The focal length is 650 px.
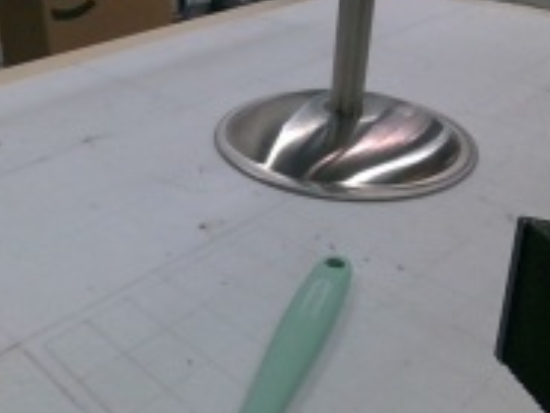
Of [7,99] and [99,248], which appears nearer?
[99,248]

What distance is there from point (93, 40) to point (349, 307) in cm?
191.3

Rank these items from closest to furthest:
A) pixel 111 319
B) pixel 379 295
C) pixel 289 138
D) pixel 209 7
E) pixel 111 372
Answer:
pixel 111 372 → pixel 111 319 → pixel 379 295 → pixel 289 138 → pixel 209 7

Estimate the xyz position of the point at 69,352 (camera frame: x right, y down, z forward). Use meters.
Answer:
(-0.074, 0.053, 0.225)

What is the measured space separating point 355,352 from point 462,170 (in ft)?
0.52

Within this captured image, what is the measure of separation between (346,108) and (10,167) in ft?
0.64

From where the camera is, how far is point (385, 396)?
0.22m

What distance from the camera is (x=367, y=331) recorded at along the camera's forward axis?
0.25m

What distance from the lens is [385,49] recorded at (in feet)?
1.83

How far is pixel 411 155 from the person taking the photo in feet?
1.20

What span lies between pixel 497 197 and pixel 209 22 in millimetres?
371

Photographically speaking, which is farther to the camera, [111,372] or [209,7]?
[209,7]

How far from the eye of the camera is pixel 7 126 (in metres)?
0.39

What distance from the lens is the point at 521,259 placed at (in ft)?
0.33

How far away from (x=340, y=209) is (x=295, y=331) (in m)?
0.10

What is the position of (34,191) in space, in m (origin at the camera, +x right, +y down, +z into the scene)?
(-0.126, -0.008, 0.324)

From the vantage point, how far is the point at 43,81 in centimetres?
46.2

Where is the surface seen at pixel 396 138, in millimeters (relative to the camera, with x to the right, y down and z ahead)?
(67, -39, 382)

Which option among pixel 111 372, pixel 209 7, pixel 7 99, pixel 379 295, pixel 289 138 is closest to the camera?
pixel 111 372

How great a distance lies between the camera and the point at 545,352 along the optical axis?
0.10m

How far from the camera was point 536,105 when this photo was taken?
0.46 metres

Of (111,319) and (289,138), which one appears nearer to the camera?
(111,319)

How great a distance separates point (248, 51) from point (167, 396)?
1.256 ft
